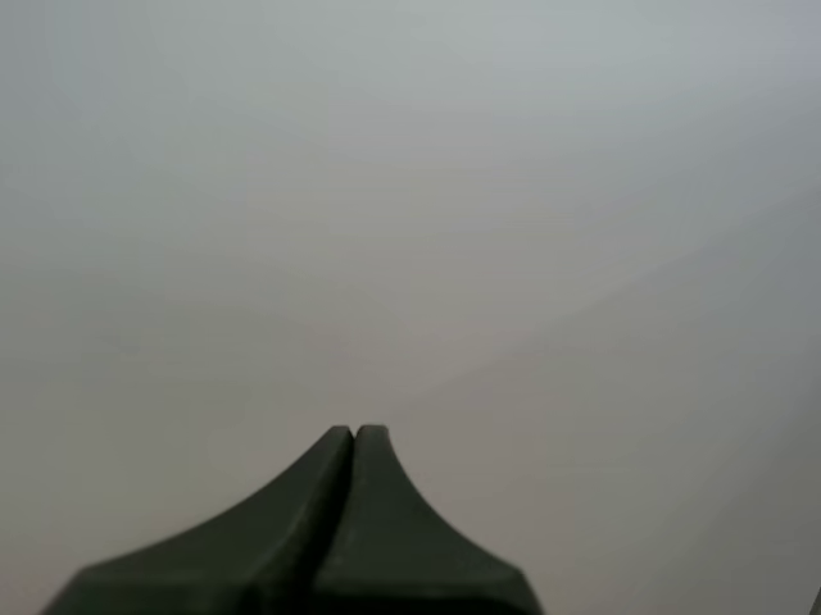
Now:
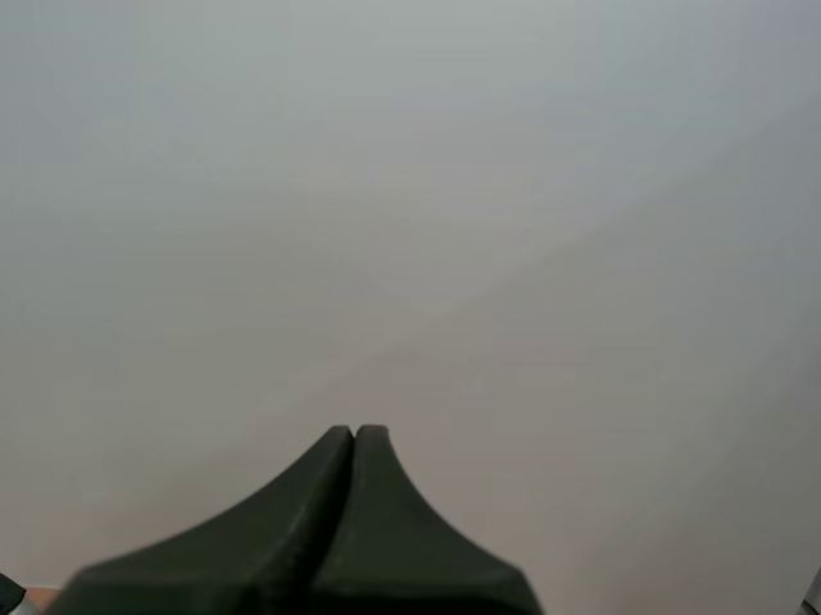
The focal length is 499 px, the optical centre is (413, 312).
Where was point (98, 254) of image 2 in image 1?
[83, 318]
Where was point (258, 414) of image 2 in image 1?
[227, 486]
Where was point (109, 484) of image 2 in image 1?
[59, 555]
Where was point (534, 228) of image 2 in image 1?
[508, 319]
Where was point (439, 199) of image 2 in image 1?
[420, 286]
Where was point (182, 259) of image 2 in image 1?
[167, 328]
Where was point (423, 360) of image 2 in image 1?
[397, 439]
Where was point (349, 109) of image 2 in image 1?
[341, 201]
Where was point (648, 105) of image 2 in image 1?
[613, 215]
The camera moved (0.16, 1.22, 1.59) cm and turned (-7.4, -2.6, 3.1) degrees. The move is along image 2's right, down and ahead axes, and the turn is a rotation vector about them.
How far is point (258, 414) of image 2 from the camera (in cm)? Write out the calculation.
Same point in image 1: (227, 486)
Lens distortion: small
Corrected for the turn = (227, 486) rotated by (7.4, 2.6, -3.1) degrees = (266, 423)
Parallax in y = 423 - 414 = 9 px, too small to triangulate
Depth ≈ 42.9 cm
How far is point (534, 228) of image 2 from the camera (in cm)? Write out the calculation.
Same point in image 1: (508, 319)
Lens distortion: small
Corrected for the turn = (508, 319) rotated by (7.4, 2.6, -3.1) degrees = (531, 248)
Parallax in y = 248 - 228 = 20 px
Pixels from centre = 248 - 312 = -64 px
Depth = (focal length × move down - pixels from centre × move ahead) / parallax = (499 × 1.22 - (-64) × 1.59) / 20 = (608.78 - (-101.76)) / 20 = 710.54 / 20 = 35.5 cm
